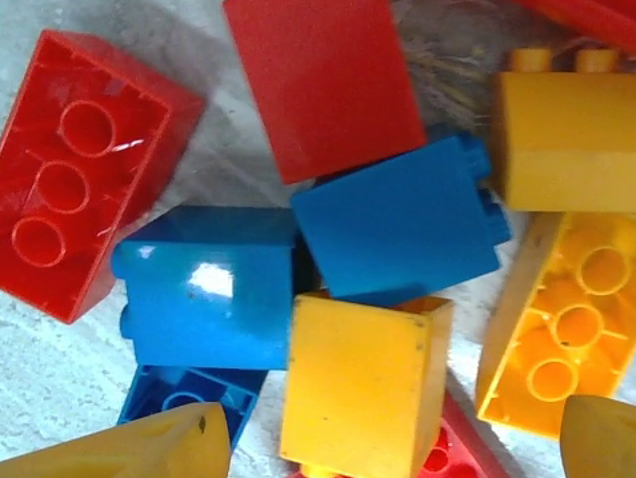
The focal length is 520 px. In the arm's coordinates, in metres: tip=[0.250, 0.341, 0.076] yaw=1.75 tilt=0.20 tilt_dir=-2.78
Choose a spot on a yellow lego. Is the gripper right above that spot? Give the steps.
Yellow lego: at (368, 366)
Where the gripper would land: (398, 370)
Error right in the image ≈ -0.006 m
Error up in the image ≈ -0.001 m
Image right, in the arm's axes = (cos(yaw), sin(yaw)) = (cos(1.75), sin(1.75)) = (-0.178, 0.984)
Image up, in the arm's axes = (-sin(yaw), cos(yaw)) = (-0.984, -0.178)
Move = error right × image right + error up × image up = -0.006 × (-0.178, 0.984) + (-0.001) × (-0.984, -0.178) = (0.002, -0.006) m
New position = tip + move = (0.250, 0.341) + (0.002, -0.006) = (0.252, 0.335) m
Distance to move = √(0.002² + (-0.006)²) = 0.006 m
Lined up (within 0.02 m)? 0.006 < 0.02, so yes
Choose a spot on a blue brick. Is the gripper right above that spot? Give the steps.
Blue brick: at (404, 227)
Where the gripper would land: (398, 370)
Error right in the image ≈ 0.002 m
Error up in the image ≈ 0.029 m
Image right, in the arm's axes = (cos(yaw), sin(yaw)) = (cos(1.75), sin(1.75)) = (-0.178, 0.984)
Image up, in the arm's axes = (-sin(yaw), cos(yaw)) = (-0.984, -0.178)
Move = error right × image right + error up × image up = 0.002 × (-0.178, 0.984) + 0.029 × (-0.984, -0.178) = (-0.029, -0.003) m
New position = tip + move = (0.250, 0.341) + (-0.029, -0.003) = (0.221, 0.338) m
Distance to move = √((-0.029)² + (-0.003)²) = 0.029 m
Lined up (within 0.02 m)? 0.029 ≥ 0.02, so no
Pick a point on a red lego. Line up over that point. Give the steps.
Red lego: at (99, 127)
Where the gripper would land: (398, 370)
Error right in the image ≈ -0.069 m
Error up in the image ≈ 0.051 m
Image right, in the arm's axes = (cos(yaw), sin(yaw)) = (cos(1.75), sin(1.75)) = (-0.178, 0.984)
Image up, in the arm's axes = (-sin(yaw), cos(yaw)) = (-0.984, -0.178)
Move = error right × image right + error up × image up = -0.069 × (-0.178, 0.984) + 0.051 × (-0.984, -0.178) = (-0.038, -0.077) m
New position = tip + move = (0.250, 0.341) + (-0.038, -0.077) = (0.212, 0.264) m
Distance to move = √((-0.038)² + (-0.077)²) = 0.086 m
Lined up to begin with (within 0.02 m)? 0.086 ≥ 0.02, so no
